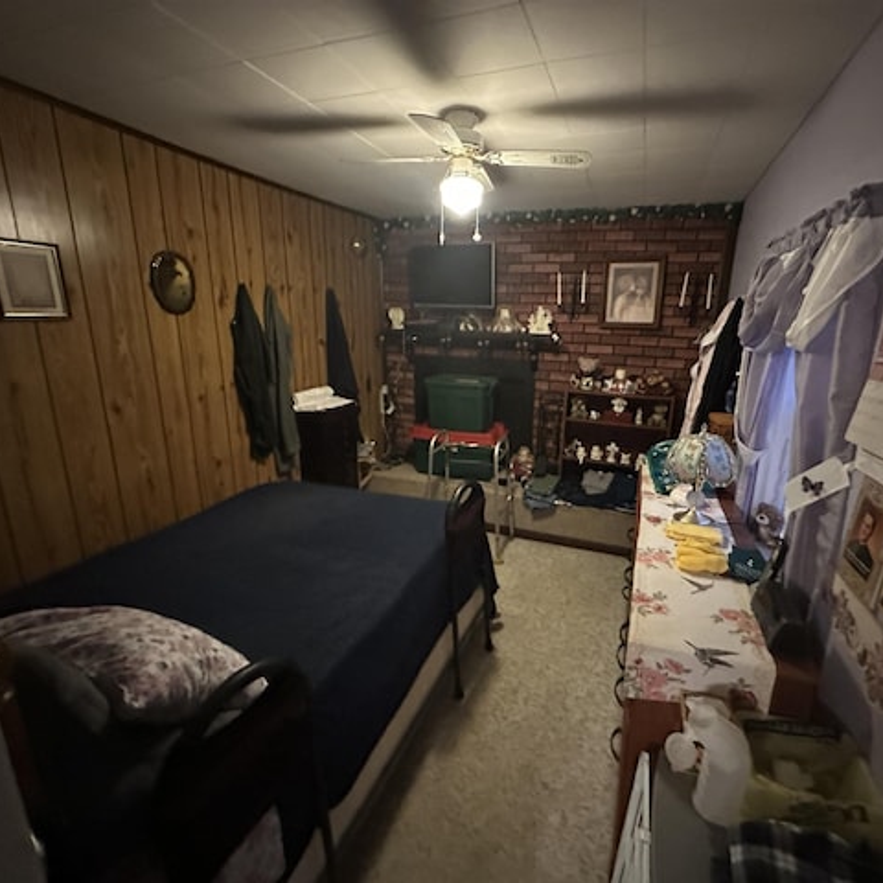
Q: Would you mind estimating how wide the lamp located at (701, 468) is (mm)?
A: 293mm
